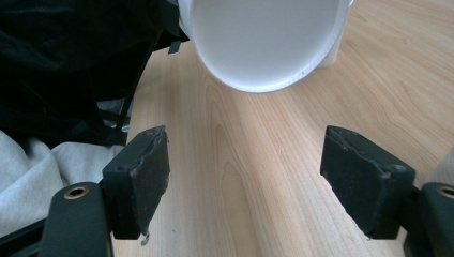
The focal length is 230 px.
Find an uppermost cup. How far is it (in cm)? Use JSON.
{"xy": [263, 40], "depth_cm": 8.7}
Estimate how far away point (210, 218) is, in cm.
21.6
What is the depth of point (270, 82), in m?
0.10
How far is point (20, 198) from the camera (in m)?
0.22
